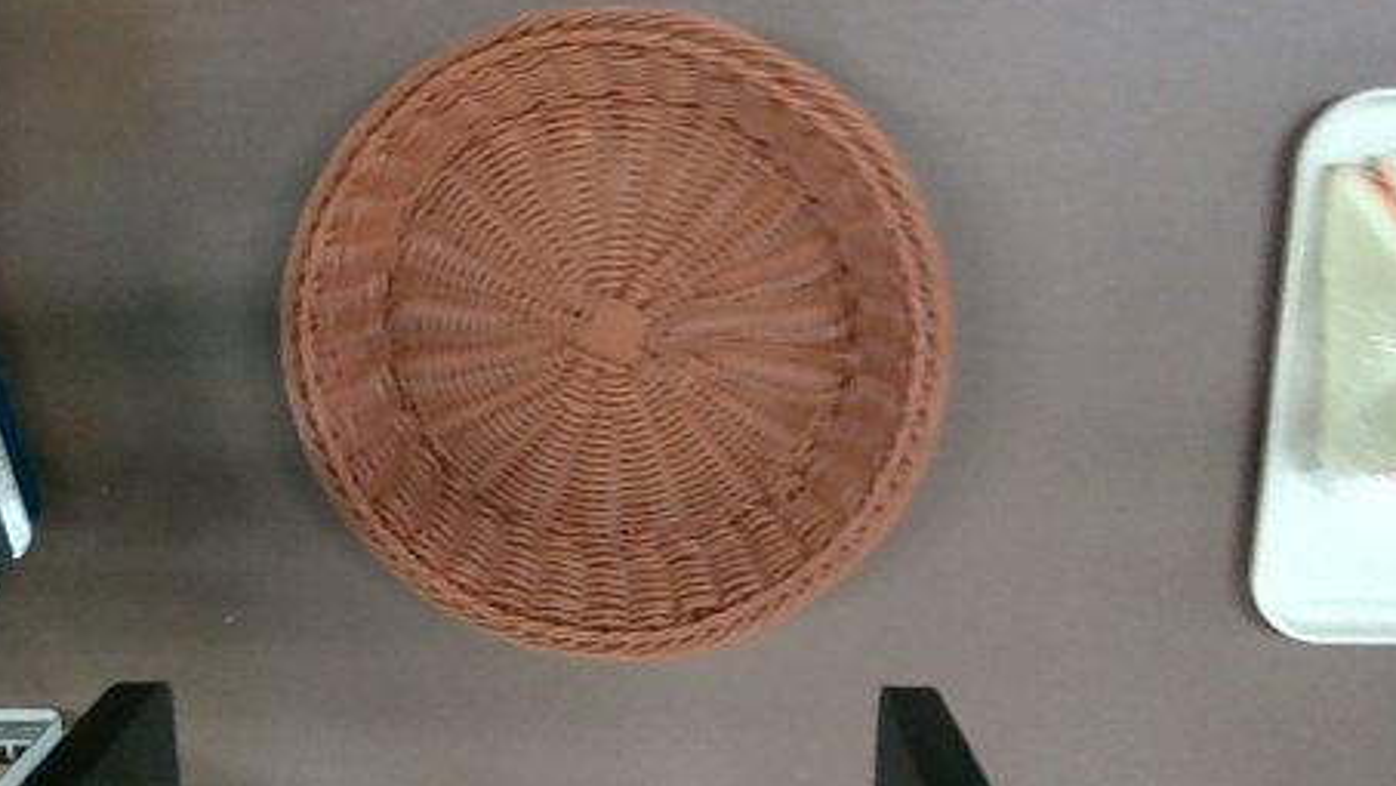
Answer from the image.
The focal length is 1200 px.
The span of the reddish-brown wicker basket from edge to edge is 0.29m.
The depth at the reddish-brown wicker basket is 0.56m.
